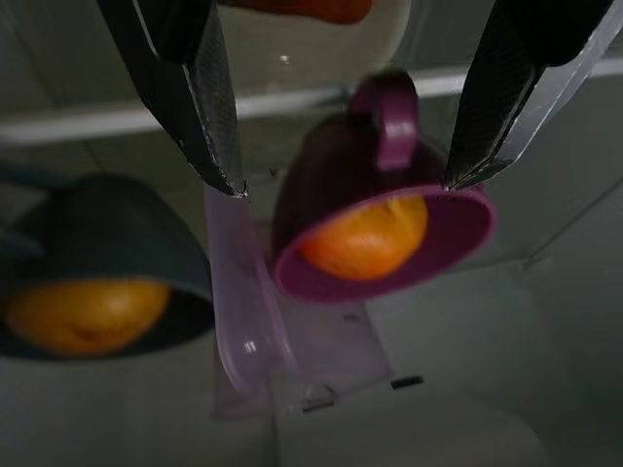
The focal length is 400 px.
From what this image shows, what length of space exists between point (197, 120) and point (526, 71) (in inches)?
2.32

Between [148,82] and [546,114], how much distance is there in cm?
7.4

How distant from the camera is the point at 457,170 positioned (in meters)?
0.10

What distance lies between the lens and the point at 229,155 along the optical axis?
94 mm

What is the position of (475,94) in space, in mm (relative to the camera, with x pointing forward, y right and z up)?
(88, 36, 30)

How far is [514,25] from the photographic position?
0.234 ft

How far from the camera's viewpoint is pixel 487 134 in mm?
84

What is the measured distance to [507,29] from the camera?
7.3cm

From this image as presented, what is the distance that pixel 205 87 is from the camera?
72mm

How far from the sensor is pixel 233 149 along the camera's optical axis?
9.6 cm

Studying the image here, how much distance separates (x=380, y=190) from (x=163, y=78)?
0.293 feet

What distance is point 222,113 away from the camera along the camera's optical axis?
3.28 inches

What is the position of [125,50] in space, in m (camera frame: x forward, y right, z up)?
(0.064, -0.030, 0.029)
